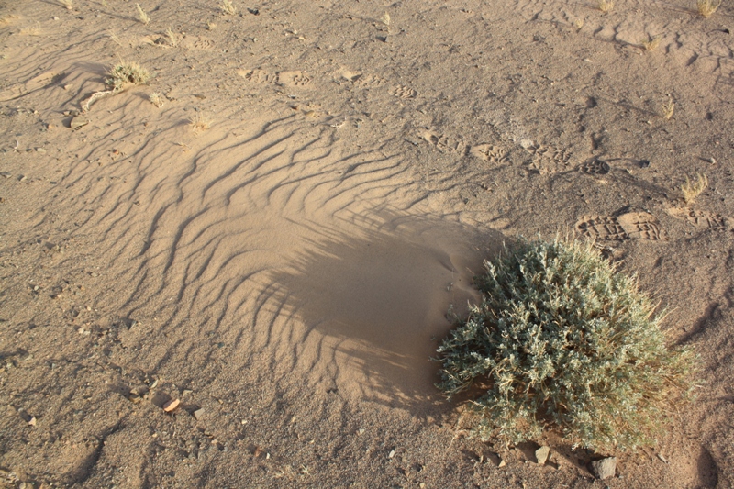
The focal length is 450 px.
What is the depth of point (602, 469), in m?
2.945
